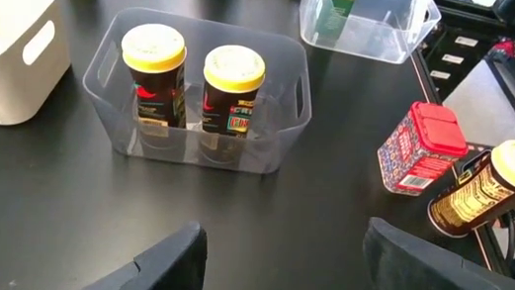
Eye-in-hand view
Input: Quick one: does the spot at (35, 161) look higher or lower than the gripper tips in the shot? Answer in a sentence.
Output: In the shot, the spot at (35, 161) appears higher than the gripper tips.
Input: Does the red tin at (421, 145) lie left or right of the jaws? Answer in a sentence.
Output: The red tin at (421, 145) is positioned to the gripper's right.
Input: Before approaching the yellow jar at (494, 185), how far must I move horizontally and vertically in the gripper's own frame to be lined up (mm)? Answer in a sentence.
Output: The sideways and vertical offset from the gripper's axis to the yellow jar at (494, 185) is 200 millimetres to the right and 44 millimetres down.
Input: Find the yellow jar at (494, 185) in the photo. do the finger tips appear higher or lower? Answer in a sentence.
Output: In the photo, the finger tips appear lower than the yellow jar at (494, 185).
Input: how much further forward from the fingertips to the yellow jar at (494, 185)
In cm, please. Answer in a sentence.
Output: Along the tool axis, the yellow jar at (494, 185) sits beyond the tool tip by 16.5 centimetres.
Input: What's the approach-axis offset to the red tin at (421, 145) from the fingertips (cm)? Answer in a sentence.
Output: In the gripper's forward direction, the gap from the tips to the red tin at (421, 145) measures 20.4 centimetres.
